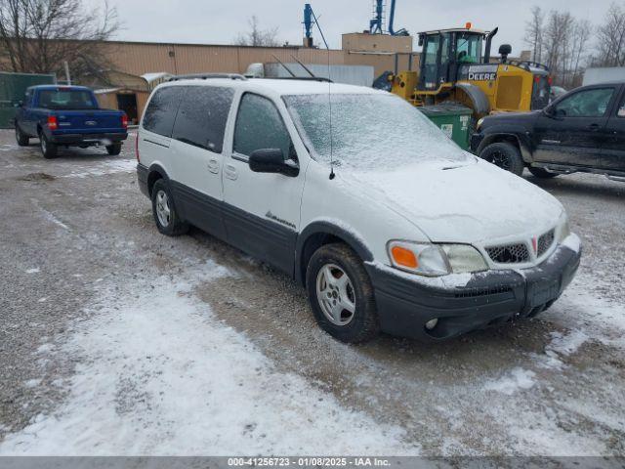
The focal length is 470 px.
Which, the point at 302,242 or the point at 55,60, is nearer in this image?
the point at 302,242

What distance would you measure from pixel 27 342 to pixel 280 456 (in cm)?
217

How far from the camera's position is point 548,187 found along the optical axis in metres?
8.82

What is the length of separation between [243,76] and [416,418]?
355cm

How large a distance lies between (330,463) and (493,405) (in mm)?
1078

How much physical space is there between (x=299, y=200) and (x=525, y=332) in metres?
2.00

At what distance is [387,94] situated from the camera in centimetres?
462

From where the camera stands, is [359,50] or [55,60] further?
[359,50]

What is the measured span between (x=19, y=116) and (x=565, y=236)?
14.6 meters

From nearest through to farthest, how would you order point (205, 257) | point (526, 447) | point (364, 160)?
1. point (526, 447)
2. point (364, 160)
3. point (205, 257)

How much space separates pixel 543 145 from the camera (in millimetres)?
8148

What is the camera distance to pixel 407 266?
2.85 metres

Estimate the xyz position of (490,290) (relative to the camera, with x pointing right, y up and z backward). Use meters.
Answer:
(1.07, -0.34, -2.81)

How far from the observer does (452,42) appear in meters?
12.7

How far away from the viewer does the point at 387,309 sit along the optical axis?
117 inches

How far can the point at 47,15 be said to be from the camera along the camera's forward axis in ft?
78.2

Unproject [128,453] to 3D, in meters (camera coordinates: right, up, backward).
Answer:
(-0.94, -1.12, -2.40)

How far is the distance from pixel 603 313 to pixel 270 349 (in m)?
2.77

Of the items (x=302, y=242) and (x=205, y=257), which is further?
(x=205, y=257)

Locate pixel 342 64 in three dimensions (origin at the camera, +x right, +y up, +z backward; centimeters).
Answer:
(255, 1449, -4006)

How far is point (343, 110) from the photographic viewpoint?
156 inches

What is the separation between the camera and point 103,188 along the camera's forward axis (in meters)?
8.61

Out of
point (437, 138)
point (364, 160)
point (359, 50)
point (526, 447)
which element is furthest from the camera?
point (359, 50)
